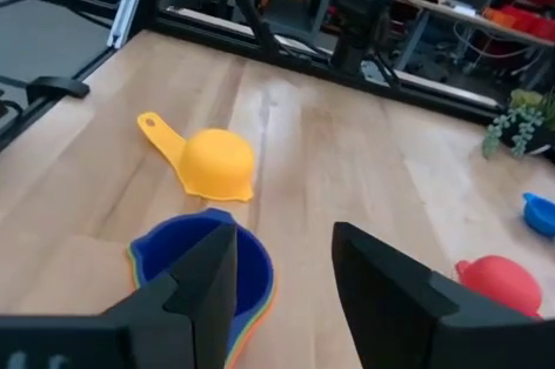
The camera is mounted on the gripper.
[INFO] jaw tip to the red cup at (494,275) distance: 29.4 cm
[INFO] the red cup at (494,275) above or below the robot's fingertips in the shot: below
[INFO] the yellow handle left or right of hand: left
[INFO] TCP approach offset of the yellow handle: 28.0 cm
